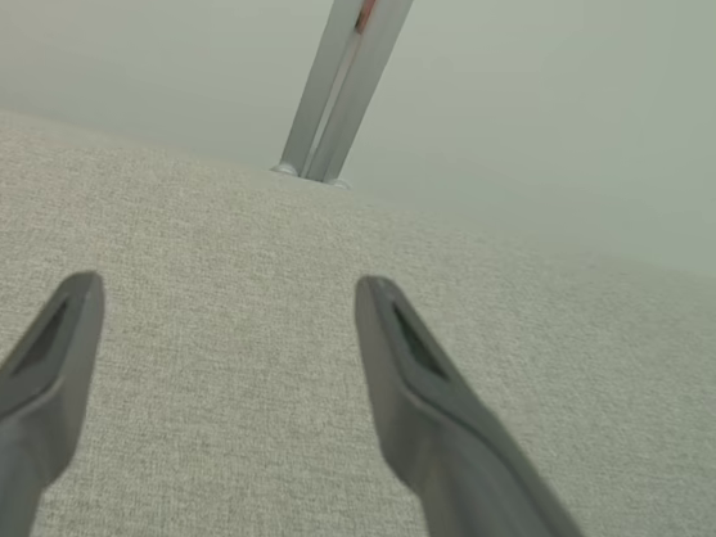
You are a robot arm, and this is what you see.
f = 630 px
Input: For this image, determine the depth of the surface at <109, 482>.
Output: 203 millimeters.
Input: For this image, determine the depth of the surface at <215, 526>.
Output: 209 millimeters.
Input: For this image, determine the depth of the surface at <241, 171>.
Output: 444 millimeters.
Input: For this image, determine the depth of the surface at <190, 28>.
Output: 665 millimeters.
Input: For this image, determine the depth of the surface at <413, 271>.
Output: 395 millimeters.
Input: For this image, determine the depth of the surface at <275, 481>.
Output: 232 millimeters.
